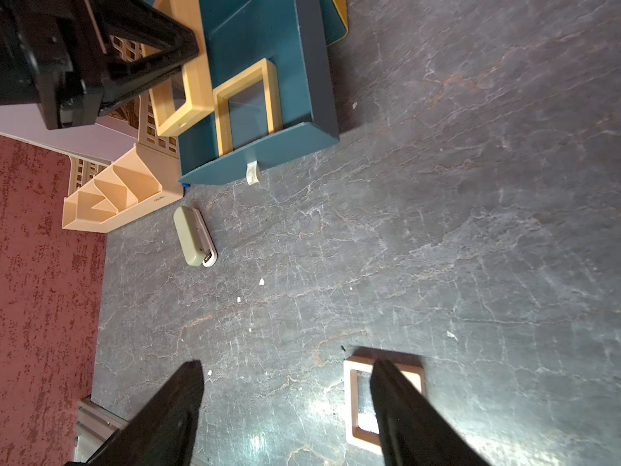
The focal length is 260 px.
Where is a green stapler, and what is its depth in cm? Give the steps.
Location: (193, 237)
Edges: (179, 241), (208, 232)
Size in the image = √((208 − 179)² + (241 − 232)²) = 30 px
True size ≈ 4.7 cm
Depth = focal length × true size ÷ size in the image = 260 × 4.7 ÷ 30 = 40.7 cm
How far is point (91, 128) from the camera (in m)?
0.404
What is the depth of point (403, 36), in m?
0.291
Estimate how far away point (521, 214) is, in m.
0.214
